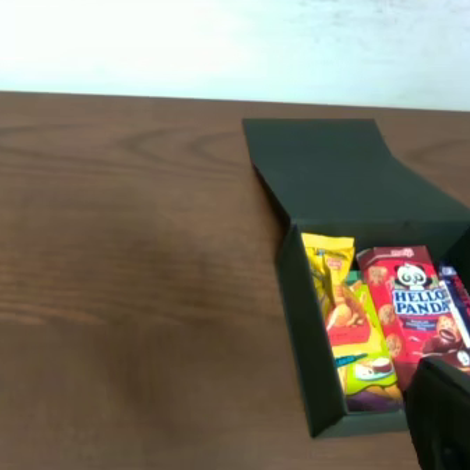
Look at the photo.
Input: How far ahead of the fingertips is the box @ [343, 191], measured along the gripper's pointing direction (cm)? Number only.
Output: 39.9
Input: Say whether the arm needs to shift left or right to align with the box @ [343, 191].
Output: right
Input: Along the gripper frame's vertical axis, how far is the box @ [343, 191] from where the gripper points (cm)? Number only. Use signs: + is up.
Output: -12.2
